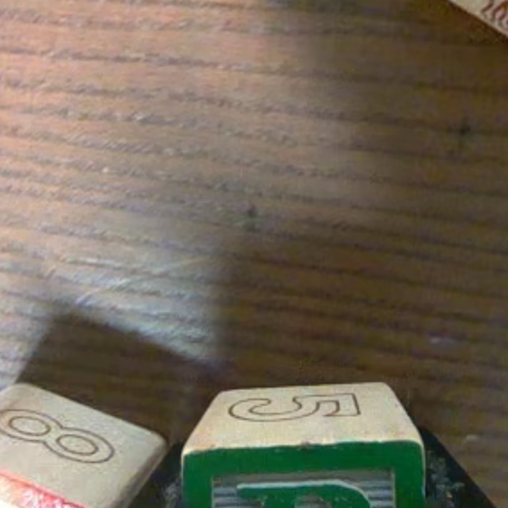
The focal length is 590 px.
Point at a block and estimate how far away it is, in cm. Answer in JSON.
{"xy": [304, 465], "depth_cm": 7.1}
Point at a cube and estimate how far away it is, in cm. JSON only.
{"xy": [13, 476], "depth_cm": 7.5}
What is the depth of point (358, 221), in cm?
9.9
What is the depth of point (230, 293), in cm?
10.1
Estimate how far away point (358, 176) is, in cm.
9.9
